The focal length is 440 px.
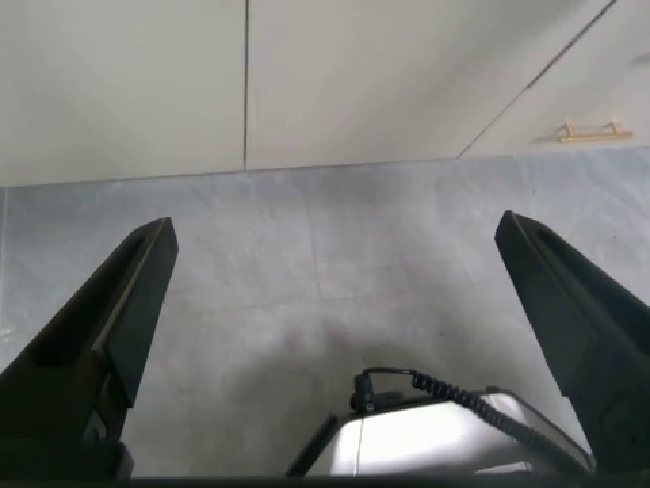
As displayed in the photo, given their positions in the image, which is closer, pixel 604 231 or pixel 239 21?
pixel 239 21

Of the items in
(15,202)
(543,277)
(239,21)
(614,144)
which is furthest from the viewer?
(614,144)

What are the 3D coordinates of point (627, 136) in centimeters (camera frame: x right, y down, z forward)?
(62.1, -22.1, 91.7)

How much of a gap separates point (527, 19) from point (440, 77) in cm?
12.0

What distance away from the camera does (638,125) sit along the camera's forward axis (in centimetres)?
89.7

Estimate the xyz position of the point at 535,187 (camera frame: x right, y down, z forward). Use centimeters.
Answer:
(47.3, -12.7, 100.3)

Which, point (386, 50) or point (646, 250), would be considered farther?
point (646, 250)

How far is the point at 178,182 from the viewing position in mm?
833

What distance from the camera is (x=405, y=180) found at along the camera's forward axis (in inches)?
36.71

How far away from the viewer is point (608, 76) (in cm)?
68.8

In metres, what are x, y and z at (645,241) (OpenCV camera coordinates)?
(0.742, -0.005, 1.034)

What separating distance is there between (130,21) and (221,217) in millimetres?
454

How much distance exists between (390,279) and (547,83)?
0.422 m

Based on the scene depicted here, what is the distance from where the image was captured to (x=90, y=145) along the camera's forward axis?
0.589 metres

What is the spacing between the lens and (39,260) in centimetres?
74.1

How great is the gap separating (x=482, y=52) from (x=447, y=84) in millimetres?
66

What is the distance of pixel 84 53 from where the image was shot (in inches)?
17.04

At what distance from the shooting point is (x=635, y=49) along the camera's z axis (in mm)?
629

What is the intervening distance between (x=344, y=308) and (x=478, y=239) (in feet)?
1.087

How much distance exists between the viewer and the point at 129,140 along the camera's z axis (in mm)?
599

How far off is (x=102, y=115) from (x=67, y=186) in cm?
32.5

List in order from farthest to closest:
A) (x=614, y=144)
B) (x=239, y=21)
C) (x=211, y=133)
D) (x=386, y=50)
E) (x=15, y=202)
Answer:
(x=614, y=144), (x=15, y=202), (x=211, y=133), (x=386, y=50), (x=239, y=21)
